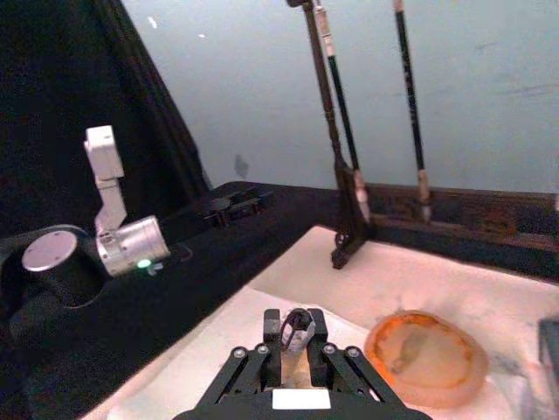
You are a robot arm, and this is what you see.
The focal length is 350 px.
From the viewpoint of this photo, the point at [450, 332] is 321 millimetres away.
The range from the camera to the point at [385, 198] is 431 millimetres.
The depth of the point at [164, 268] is 648 millimetres.
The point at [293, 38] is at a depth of 603 millimetres.
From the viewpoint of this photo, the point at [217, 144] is 957 millimetres away.
